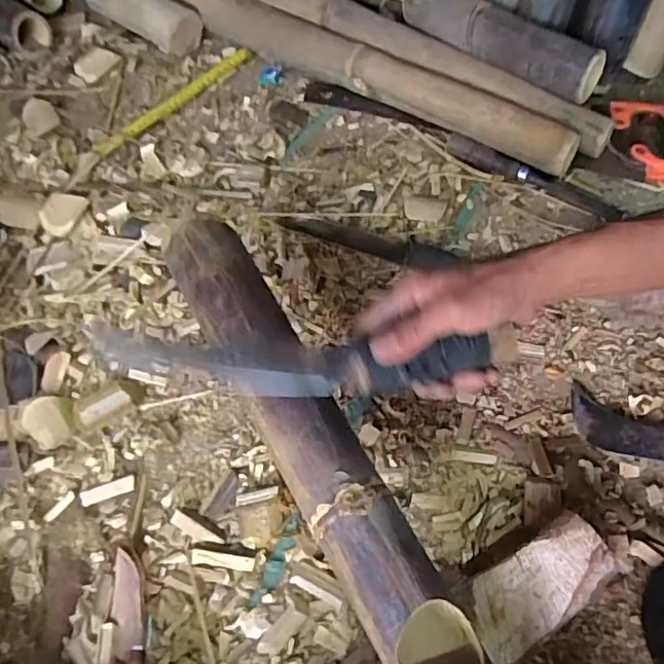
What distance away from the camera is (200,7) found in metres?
0.873

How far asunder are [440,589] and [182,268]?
34.2 cm

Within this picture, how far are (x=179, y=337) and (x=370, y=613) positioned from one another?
0.379 m

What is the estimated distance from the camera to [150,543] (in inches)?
22.00

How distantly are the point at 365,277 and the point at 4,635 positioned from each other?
471mm

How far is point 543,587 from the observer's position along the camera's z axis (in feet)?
1.382

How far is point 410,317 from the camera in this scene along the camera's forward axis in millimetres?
429

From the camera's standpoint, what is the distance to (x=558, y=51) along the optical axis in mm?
645

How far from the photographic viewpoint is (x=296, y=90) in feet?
2.743

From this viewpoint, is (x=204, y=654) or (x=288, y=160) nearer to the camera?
(x=204, y=654)

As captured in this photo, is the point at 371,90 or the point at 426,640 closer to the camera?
the point at 426,640

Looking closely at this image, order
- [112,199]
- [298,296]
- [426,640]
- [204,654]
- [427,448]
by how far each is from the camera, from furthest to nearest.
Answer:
[112,199], [298,296], [427,448], [204,654], [426,640]

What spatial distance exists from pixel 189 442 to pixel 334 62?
514 mm

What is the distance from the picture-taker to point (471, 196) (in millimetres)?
706

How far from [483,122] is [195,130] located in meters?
0.365

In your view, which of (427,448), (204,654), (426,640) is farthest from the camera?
(427,448)

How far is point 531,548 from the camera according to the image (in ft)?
1.432

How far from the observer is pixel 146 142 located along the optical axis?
81.0 cm

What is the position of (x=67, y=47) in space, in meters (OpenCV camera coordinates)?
(-0.334, -0.373, 0.933)

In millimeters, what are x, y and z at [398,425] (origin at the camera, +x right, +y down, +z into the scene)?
(70, 95, 573)

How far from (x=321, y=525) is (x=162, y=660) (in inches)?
7.95

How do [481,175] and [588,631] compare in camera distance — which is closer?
[588,631]

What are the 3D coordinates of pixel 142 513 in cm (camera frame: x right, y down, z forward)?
(-16.8, 17.3, 57.6)
